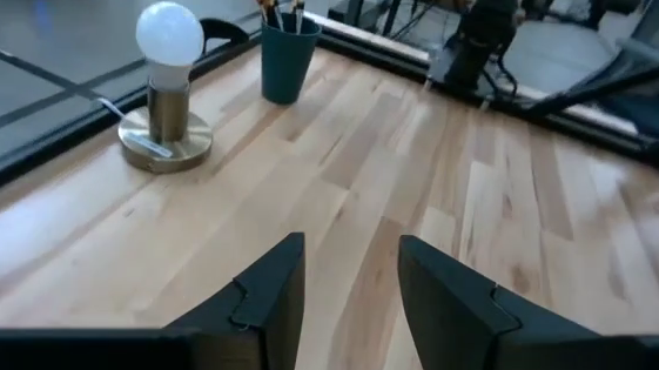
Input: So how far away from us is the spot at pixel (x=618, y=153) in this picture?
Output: approx. 677 millimeters
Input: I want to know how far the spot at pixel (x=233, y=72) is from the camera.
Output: approx. 589 millimeters
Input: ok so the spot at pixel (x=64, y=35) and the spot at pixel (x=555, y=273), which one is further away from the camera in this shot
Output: the spot at pixel (x=64, y=35)
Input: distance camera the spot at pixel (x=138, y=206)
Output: approx. 347 millimeters
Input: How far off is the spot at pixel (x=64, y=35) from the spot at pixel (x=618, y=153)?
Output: approx. 2862 millimeters
